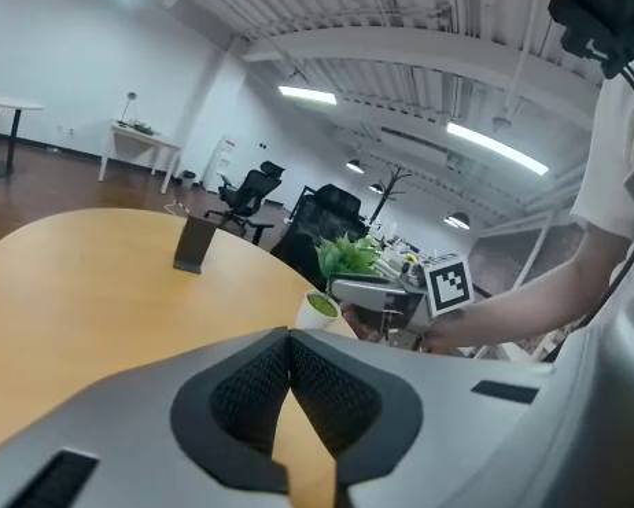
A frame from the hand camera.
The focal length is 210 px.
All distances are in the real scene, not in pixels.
Input: What is the distance between the point at (x=365, y=183) and the point at (x=153, y=218), measured point to point? Use a full sentence.
Output: Going straight from the point at (x=365, y=183) to the point at (x=153, y=218) covers 4.95 m.
Input: Need depth of the point at (x=220, y=267) from the camera. Use a full sentence.
Output: Along the camera's viewing axis, the point at (x=220, y=267) is 0.62 m out.
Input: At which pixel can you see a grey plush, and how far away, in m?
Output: I can't tell, because I don't see any grey plush.
Input: The point at (x=302, y=372) and the card stand: which is further from the camera? Use a full sentence.
Output: Depth comparison of the point at (x=302, y=372) and the card stand: the farther is the card stand.
